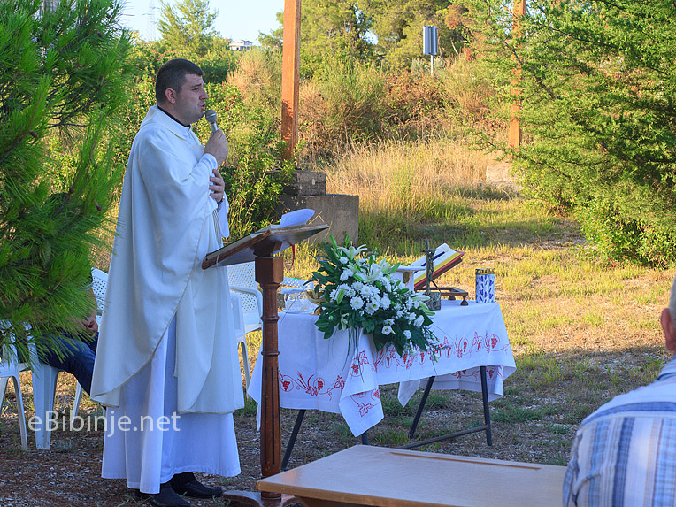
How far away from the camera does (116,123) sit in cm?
331

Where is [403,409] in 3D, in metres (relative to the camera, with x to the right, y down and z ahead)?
(0.50, 1.21, 6.16)

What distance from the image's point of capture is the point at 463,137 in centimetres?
1843

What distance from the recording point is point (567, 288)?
1008cm

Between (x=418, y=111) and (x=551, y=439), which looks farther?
(x=418, y=111)

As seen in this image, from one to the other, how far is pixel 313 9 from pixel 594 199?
80.2 ft

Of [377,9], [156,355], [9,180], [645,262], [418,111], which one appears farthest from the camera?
[377,9]

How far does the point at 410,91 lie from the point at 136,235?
62.0 feet

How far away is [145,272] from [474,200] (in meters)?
12.2

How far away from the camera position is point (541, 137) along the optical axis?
33.1ft

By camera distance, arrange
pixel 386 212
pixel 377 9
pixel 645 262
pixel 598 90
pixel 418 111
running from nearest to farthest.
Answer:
pixel 598 90
pixel 645 262
pixel 386 212
pixel 418 111
pixel 377 9

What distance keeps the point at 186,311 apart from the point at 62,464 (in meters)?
1.46

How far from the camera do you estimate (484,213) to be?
47.7 ft

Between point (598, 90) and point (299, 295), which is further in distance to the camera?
point (598, 90)

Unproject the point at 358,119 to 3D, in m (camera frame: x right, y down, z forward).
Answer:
(0.51, -3.28, 19.40)

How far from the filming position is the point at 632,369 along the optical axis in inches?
271

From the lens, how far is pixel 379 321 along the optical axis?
4162 mm

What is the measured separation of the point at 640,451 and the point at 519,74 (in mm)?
9139

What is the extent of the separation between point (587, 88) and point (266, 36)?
28.8 meters

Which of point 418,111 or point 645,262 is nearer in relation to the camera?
point 645,262

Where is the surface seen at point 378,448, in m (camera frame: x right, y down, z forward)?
(0.17, 0.82, 3.35)

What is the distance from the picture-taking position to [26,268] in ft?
9.22

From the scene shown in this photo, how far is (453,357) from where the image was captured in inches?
189
